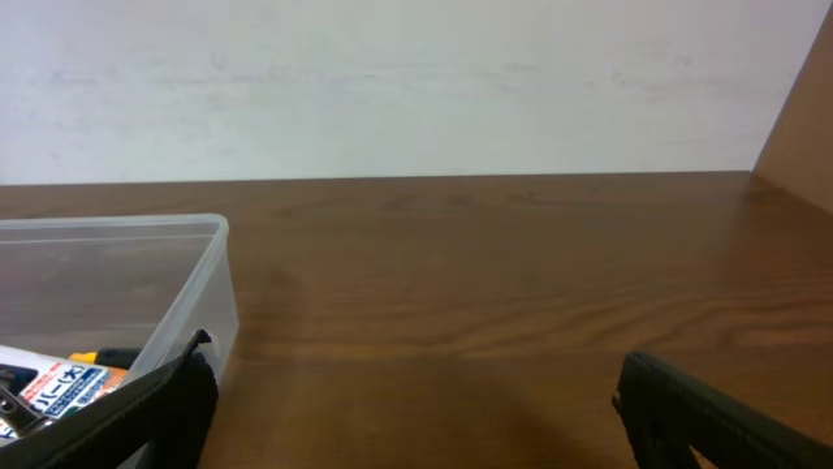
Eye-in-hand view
Camera distance of the box @ <59, 388>? Round it. Reply in plain English.
=> The z-distance from the camera to the box @ <59, 388> is 25 centimeters.
Tell me whether the box @ <59, 388> is left or right of the end effector. Reply in plain English.
=> Horizontally, the box @ <59, 388> is offset from the gripper to the left.
